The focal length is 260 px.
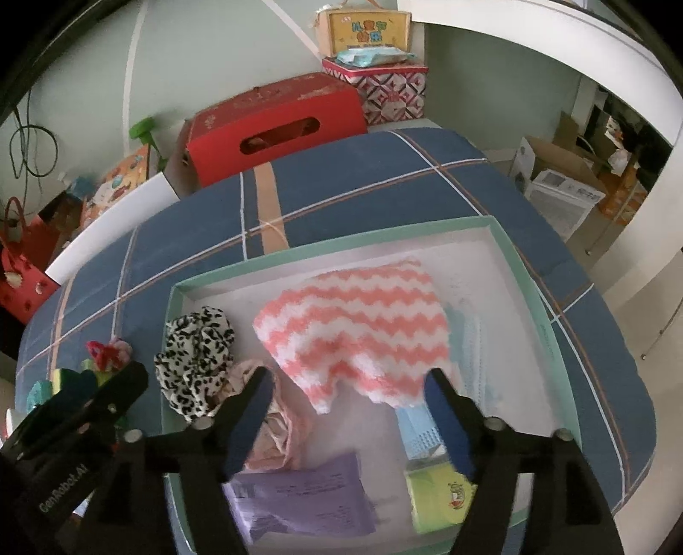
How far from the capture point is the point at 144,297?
0.241 m

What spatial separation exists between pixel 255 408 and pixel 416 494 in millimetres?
113

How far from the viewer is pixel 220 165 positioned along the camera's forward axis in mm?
387

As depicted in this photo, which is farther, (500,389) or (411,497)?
(500,389)

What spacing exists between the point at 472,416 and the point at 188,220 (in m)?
0.365

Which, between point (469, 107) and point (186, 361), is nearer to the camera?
point (186, 361)

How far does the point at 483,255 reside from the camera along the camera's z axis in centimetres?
20.7

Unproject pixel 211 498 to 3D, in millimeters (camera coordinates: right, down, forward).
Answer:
(-32, 47, 43)

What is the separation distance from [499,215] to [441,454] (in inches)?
9.37

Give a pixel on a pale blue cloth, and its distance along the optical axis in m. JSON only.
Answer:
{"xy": [418, 422], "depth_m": 0.140}

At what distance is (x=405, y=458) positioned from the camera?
5.94 inches

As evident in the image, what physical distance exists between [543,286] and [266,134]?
0.475m

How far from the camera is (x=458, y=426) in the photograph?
0.072 metres

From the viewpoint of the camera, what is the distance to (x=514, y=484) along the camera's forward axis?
4.4 centimetres

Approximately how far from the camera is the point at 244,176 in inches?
12.87

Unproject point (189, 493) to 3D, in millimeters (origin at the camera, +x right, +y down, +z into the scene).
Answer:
(-38, 47, 43)

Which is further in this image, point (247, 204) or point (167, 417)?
point (247, 204)

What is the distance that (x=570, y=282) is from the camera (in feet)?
0.627
